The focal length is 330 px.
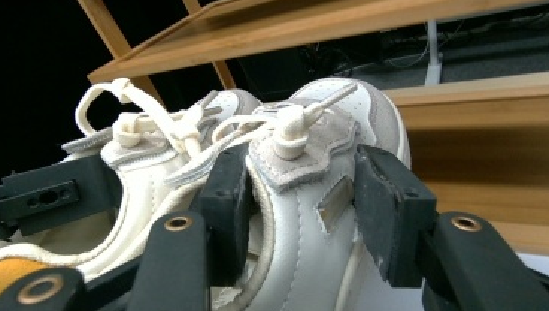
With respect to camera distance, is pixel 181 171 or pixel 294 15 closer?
pixel 181 171

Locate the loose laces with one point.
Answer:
(145, 124)

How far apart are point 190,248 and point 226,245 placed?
14mm

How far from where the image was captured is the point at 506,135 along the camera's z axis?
32.5cm

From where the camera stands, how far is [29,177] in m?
0.114

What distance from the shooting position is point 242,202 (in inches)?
3.01

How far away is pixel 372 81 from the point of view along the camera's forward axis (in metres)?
1.819

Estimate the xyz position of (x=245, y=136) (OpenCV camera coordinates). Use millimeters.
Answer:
(-10, -6, 108)

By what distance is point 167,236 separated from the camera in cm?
6.5

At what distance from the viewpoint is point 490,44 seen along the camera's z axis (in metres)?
1.766

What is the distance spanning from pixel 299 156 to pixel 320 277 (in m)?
0.033

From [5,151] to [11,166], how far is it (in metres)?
0.047

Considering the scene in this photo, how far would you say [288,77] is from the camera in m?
1.812

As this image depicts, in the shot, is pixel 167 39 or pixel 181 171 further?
pixel 167 39

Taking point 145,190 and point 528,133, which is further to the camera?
point 528,133

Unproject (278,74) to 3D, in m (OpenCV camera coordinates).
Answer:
(0.021, -0.458, 1.818)

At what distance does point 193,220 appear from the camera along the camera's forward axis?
0.230 ft

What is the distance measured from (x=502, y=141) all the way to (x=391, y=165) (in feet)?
1.008
